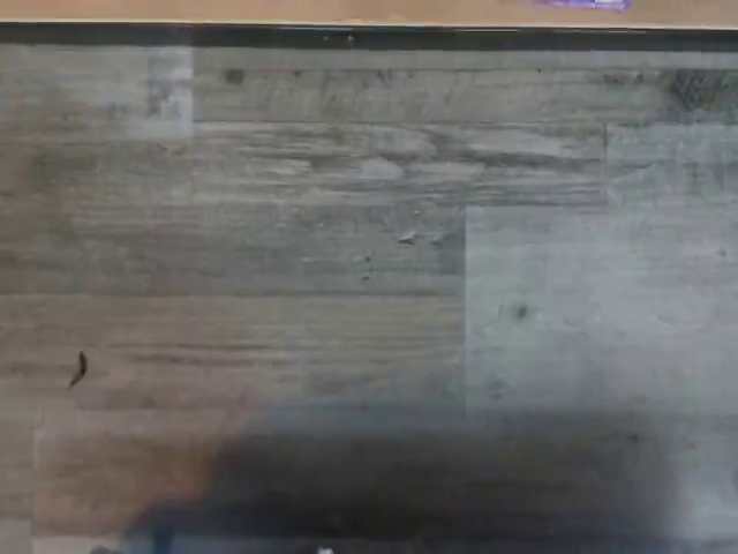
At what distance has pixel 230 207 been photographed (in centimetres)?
63.1

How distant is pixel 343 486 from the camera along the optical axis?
0.624m

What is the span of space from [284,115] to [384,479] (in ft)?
1.115

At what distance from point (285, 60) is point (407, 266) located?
0.217 metres

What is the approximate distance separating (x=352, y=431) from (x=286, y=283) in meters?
0.146

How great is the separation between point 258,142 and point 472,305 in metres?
0.243

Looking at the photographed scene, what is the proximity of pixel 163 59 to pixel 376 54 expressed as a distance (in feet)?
0.635

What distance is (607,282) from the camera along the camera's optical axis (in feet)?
2.052

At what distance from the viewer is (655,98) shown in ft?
2.061

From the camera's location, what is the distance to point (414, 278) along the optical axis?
62.8 centimetres

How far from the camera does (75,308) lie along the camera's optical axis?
24.87 inches

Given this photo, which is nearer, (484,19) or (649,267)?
(484,19)

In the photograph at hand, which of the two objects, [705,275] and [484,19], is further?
[705,275]

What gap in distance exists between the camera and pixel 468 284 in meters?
0.627

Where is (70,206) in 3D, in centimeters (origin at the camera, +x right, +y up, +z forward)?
(-27.9, 7.6, 63.4)

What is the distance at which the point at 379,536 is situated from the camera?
623mm

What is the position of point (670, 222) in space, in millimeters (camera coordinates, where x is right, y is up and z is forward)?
(261, 60, 626)

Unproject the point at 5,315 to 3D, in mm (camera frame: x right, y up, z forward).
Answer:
(-338, -23, 633)

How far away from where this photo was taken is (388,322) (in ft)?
2.058

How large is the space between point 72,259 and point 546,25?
457mm
